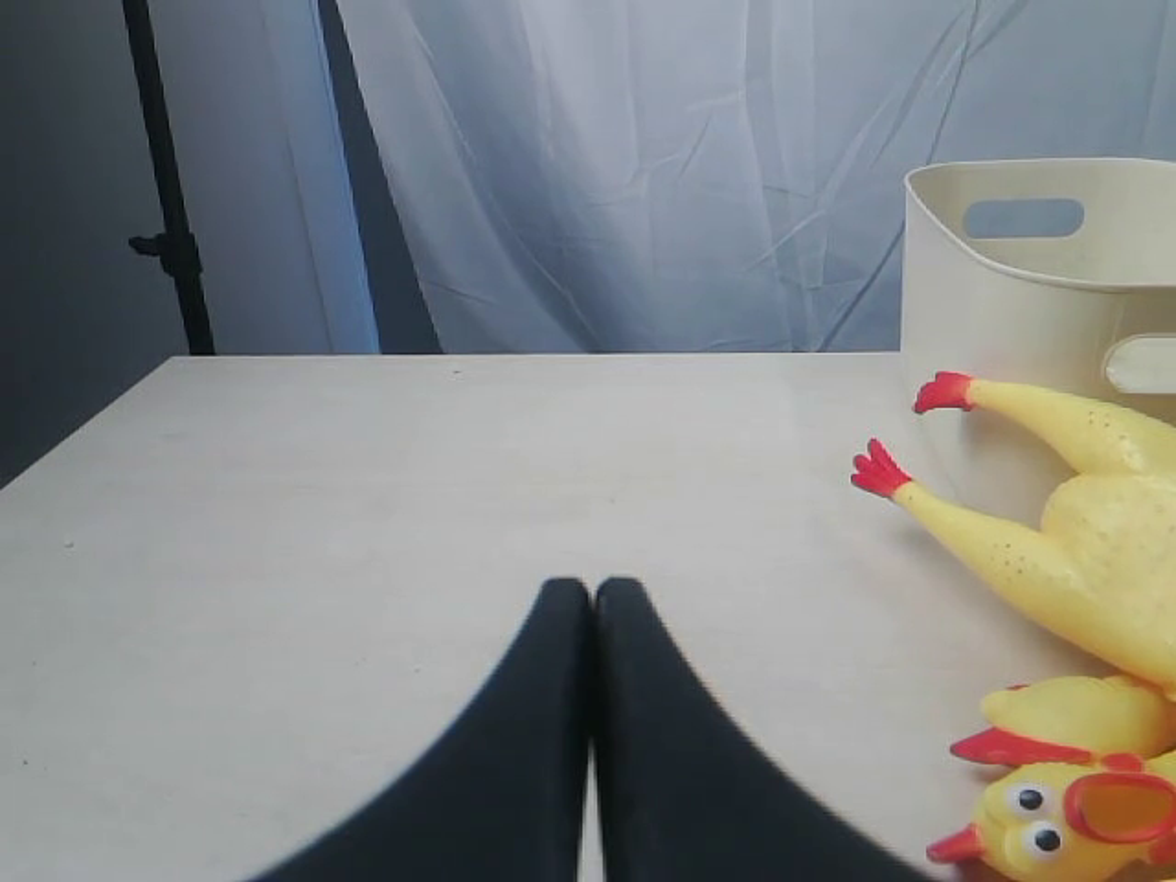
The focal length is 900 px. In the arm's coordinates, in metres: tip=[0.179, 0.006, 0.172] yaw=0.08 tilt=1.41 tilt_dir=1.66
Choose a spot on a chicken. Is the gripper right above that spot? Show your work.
Chicken: pixel (1092, 577)
Going straight down, the gripper lands: below the image
Gap right in the image ≈ 0.175 m
Gap up in the image ≈ 0.166 m
Image right, in the arm's axes = (cos(yaw), sin(yaw)) = (cos(0.08), sin(0.08)) = (0.997, 0.080)
Image up, in the arm's axes = (-sin(yaw), cos(yaw)) = (-0.080, 0.997)
Move = gap right × image right + gap up × image up = 0.175 × (0.997, 0.080) + 0.166 × (-0.080, 0.997) = (0.161, 0.180) m
Target = tip + move = (0.179, 0.006) + (0.161, 0.180) = (0.340, 0.186) m
Distance to move = √(0.161² + 0.180²) = 0.241 m
Lined up (within 0.02 m)? 0.241 ≥ 0.02, so no
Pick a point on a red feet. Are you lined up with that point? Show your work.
Red feet: pixel (875, 476)
Going straight down, the gripper lands: below the image
Gap right in the image ≈ 0.135 m
Gap up in the image ≈ 0.284 m
Image right, in the arm's axes = (cos(yaw), sin(yaw)) = (cos(0.08), sin(0.08)) = (0.997, 0.080)
Image up, in the arm's axes = (-sin(yaw), cos(yaw)) = (-0.080, 0.997)
Move = gap right × image right + gap up × image up = 0.135 × (0.997, 0.080) + 0.284 × (-0.080, 0.997) = (0.112, 0.294) m
Target = tip + move = (0.179, 0.006) + (0.112, 0.294) = (0.291, 0.300) m
Distance to move = √(0.112² + 0.294²) = 0.315 m
Lined up (within 0.02 m)? 0.315 ≥ 0.02, so no
